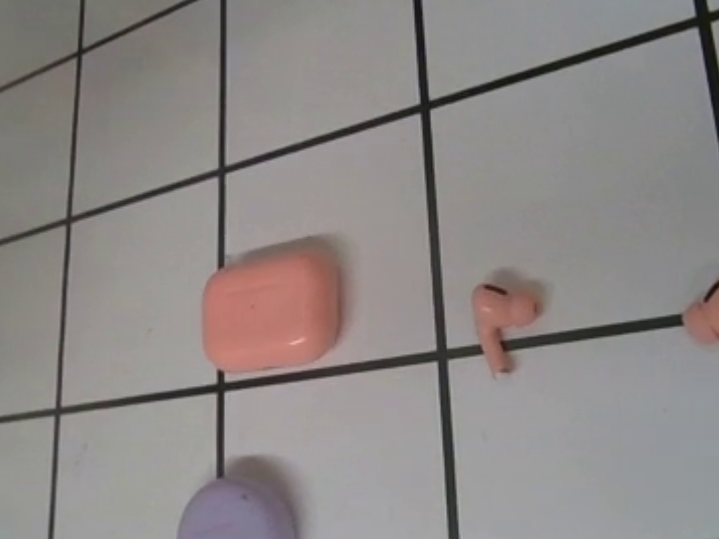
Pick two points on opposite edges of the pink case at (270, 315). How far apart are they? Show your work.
Real size ~ 4.3 cm
Edge pixels: (264, 258), (277, 365)
Apparent size = sqrt((277 - 264)**2 + (365 - 258)**2) = 108 px
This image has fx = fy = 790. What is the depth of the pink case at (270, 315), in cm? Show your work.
Distance = focal length * real size / apparent size = 790 * 4.3 / 108 = 31.5 cm
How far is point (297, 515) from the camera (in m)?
0.30
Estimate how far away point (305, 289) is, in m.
0.30
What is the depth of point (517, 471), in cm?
26.2
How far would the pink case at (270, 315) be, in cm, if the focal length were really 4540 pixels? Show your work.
Distance = focal length * real size / apparent size = 4540 * 4.3 / 108 = 180.8 cm
